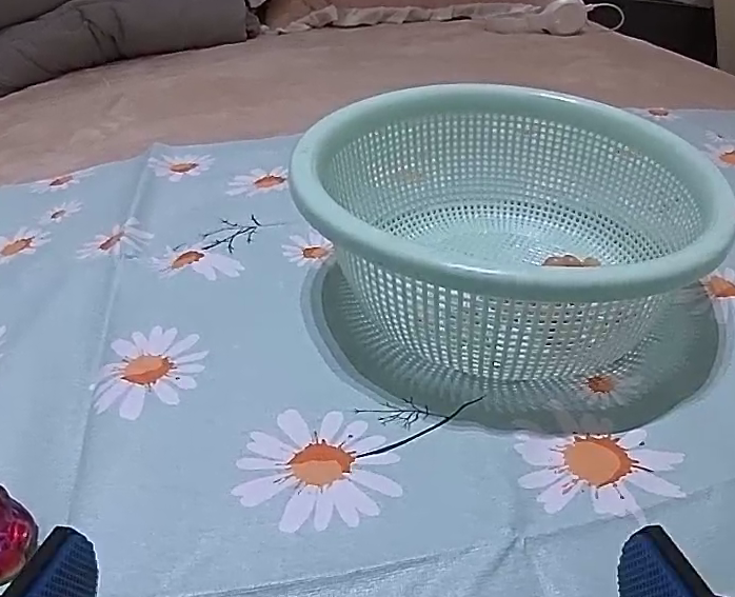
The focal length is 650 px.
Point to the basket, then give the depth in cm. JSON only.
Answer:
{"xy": [357, 165], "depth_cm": 34.9}

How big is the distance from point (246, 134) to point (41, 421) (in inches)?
16.23

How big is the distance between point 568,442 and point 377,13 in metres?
1.250

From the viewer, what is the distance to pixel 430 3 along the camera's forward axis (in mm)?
1305

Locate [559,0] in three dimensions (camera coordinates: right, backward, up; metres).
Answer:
(0.358, -1.090, 0.563)

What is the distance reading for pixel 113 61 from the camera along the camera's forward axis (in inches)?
48.51

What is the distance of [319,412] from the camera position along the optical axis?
25.8 cm

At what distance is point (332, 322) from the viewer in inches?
12.29

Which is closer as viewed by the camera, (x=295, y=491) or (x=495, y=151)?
(x=295, y=491)

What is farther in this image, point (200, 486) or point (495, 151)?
point (495, 151)

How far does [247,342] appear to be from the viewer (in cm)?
29.9

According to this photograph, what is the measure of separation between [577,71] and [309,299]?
64.4cm

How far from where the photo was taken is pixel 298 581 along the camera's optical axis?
0.627 feet

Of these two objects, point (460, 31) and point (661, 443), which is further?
point (460, 31)

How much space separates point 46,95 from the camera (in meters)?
1.007

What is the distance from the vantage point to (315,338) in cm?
30.1

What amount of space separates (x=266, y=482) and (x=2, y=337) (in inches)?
7.80

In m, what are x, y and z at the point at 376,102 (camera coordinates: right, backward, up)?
(0.005, -0.353, 0.110)
